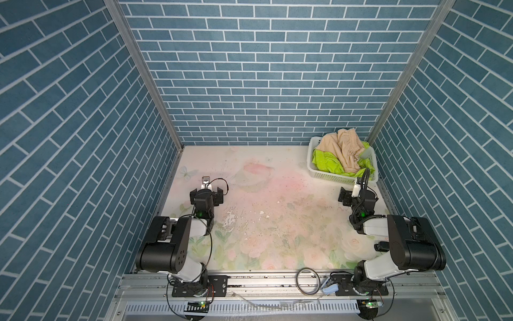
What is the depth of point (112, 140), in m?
0.74
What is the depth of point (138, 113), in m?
0.88
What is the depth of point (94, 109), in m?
0.65
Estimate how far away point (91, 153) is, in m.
0.64
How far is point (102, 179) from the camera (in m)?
0.68
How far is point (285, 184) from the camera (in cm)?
106.9
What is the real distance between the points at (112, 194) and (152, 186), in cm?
27.8
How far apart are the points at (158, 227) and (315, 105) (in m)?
0.91
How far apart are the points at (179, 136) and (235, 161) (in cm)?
40.1
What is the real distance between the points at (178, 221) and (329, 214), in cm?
71.7
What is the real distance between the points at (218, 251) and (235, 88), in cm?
77.4
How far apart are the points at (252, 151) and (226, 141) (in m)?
0.19
